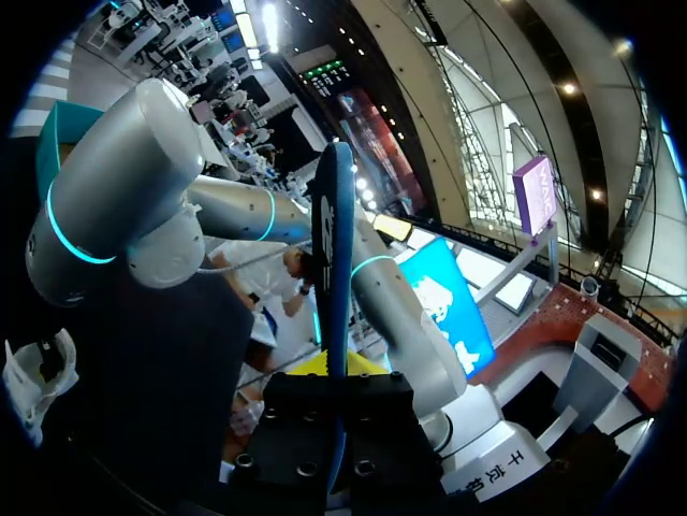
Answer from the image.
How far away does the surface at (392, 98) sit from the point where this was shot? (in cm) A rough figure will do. About 496 centimeters.
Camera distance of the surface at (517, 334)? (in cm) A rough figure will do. About 178 centimeters.
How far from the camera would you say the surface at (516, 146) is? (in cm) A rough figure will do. About 365 centimeters.
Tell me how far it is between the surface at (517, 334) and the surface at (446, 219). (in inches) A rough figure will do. About 183 inches.
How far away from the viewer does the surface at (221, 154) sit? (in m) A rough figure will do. About 1.97 meters.
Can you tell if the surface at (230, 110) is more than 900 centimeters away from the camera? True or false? False.
